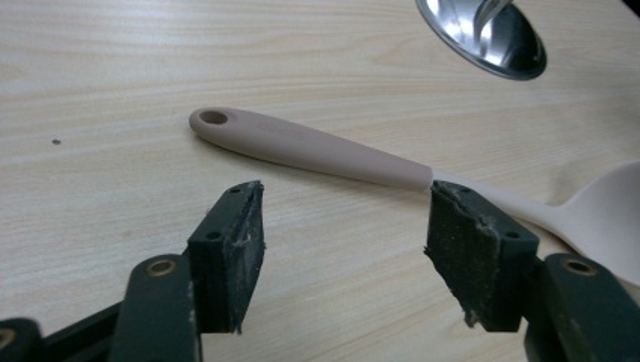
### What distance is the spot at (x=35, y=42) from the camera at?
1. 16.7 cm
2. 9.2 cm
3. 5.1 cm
1

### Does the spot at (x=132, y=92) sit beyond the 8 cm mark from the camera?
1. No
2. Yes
2

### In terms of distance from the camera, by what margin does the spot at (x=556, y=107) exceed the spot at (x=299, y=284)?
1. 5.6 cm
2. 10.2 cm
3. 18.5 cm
3

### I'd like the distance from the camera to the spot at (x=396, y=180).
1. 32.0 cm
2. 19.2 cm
2

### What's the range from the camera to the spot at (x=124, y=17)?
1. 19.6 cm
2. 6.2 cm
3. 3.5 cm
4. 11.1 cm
1

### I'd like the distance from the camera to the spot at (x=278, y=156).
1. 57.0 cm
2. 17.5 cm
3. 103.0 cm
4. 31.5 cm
2

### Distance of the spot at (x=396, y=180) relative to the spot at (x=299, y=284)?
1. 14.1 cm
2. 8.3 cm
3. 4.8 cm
2

